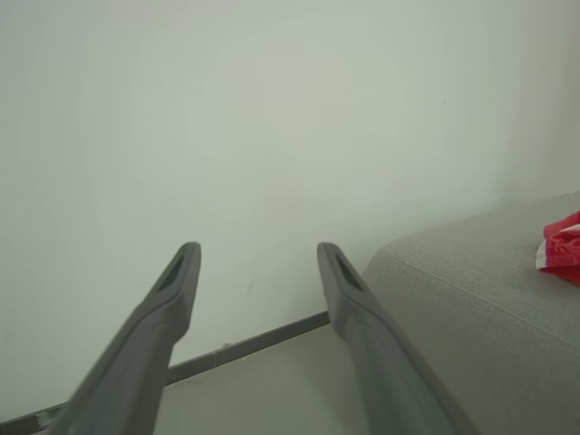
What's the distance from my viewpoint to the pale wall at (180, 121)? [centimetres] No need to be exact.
Approximately 52 cm.
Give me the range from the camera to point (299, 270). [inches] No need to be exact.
30 in or so.
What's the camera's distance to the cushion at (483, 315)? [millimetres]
It's 410 mm away.
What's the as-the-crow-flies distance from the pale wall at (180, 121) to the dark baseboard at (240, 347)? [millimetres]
Roughly 554 mm.
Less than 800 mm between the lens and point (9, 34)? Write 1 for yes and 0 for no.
1
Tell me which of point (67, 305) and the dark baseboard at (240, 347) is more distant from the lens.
The farther one is the dark baseboard at (240, 347).
